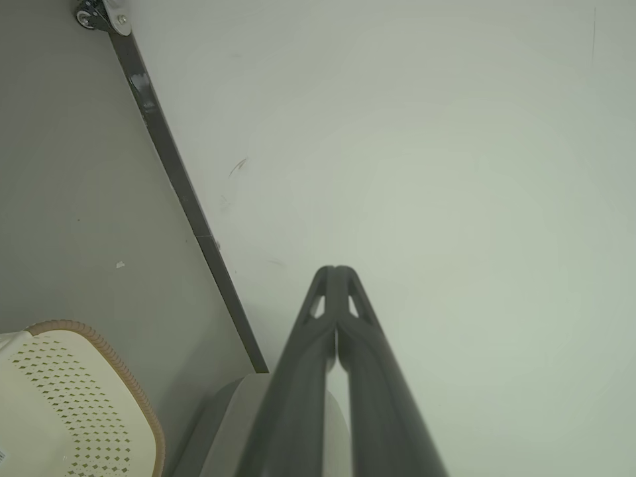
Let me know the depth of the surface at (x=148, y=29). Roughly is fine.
Maybe 0.59 m.

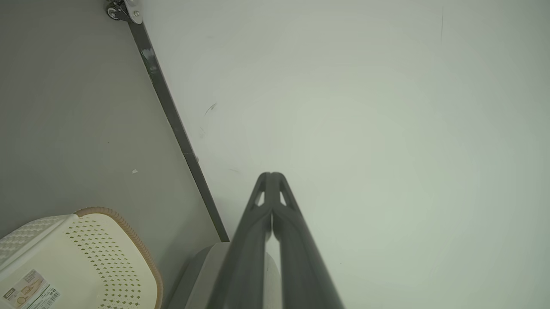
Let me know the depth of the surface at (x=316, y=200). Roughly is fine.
Maybe 0.85 m.

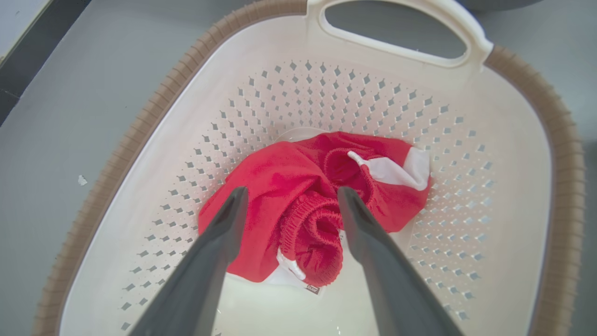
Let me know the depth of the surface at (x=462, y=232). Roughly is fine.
Maybe 0.16 m.

